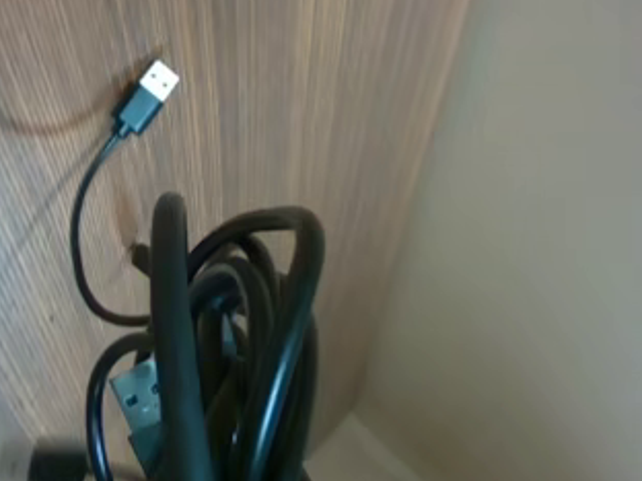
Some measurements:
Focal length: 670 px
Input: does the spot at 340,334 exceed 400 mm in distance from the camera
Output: yes
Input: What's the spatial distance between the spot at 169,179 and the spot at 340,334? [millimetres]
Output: about 418 mm
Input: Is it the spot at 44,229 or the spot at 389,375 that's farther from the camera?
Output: the spot at 389,375
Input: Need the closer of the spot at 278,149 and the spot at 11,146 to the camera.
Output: the spot at 11,146
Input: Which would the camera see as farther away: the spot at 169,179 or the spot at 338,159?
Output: the spot at 338,159
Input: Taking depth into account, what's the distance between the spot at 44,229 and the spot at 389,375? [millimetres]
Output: about 657 mm
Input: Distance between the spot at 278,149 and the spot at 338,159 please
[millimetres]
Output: about 78 mm
